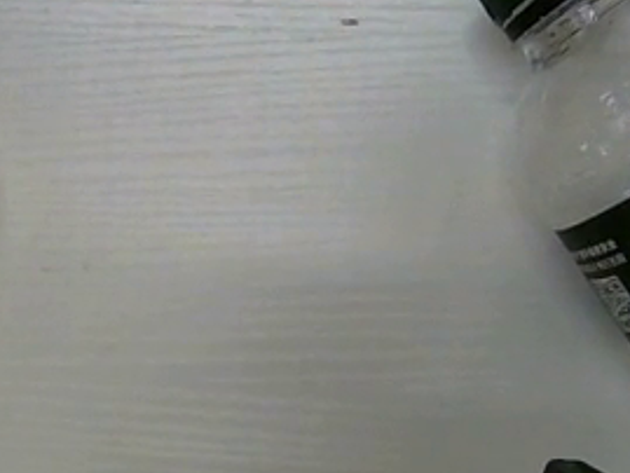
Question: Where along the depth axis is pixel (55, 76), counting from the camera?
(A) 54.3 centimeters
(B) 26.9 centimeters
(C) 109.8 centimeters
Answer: B

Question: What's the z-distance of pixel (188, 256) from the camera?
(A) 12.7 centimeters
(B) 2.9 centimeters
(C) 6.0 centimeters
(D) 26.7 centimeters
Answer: D

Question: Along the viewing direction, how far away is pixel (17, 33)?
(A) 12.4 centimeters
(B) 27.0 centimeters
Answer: B

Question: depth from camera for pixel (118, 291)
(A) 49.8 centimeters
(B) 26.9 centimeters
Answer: B

